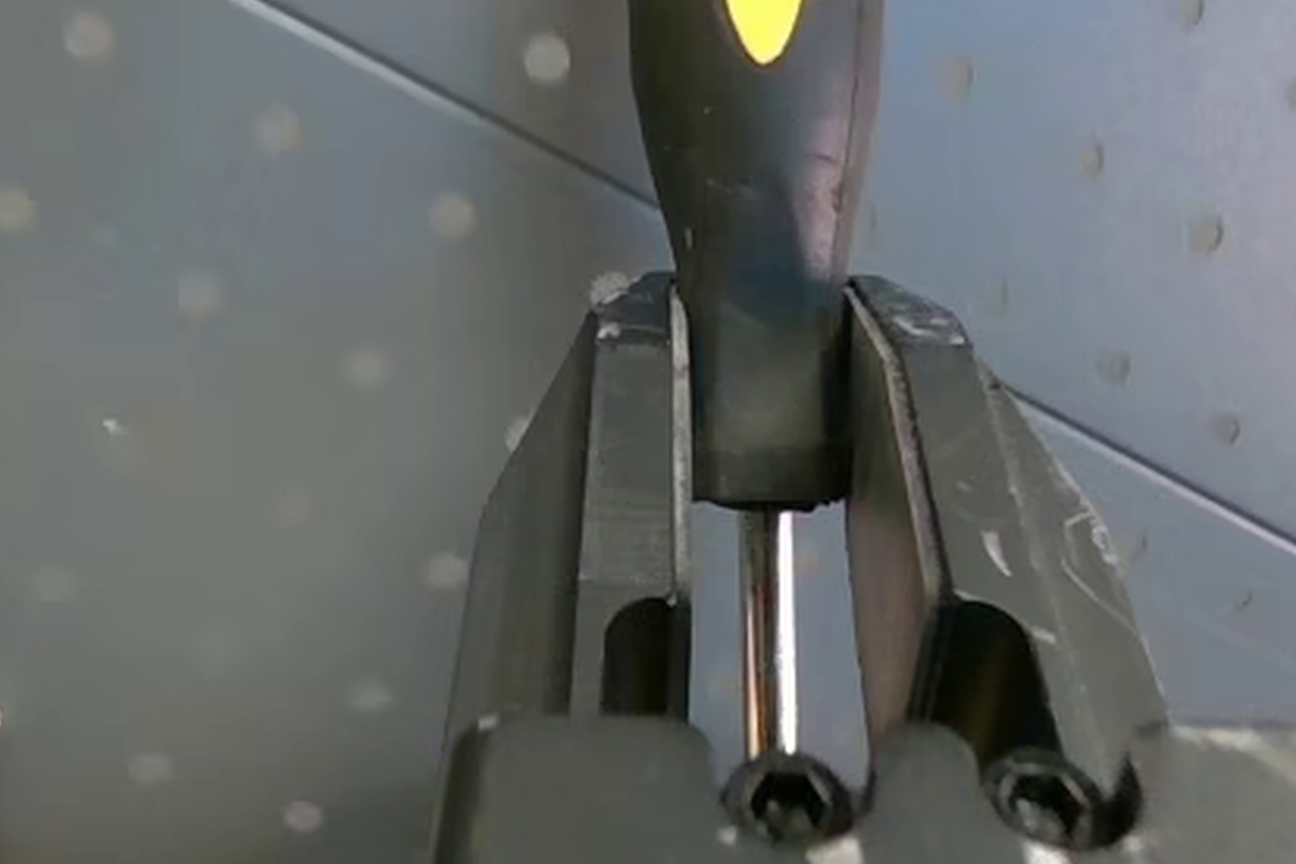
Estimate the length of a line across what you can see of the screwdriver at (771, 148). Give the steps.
Real size ≈ 2.1 cm
Edges: (646, 148), (865, 148)
Size in the image = 865 − 646 = 219 px
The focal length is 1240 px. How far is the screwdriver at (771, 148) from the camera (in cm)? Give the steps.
Distance = focal length × real size / size in the image = 1240 × 2.1 / 219 = 11.9 cm
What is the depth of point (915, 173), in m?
0.174
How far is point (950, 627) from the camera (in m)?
0.081
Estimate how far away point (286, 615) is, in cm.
18.2
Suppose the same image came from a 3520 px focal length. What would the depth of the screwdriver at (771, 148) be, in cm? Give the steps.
Distance = focal length × real size / size in the image = 3520 × 2.1 / 219 = 33.8 cm
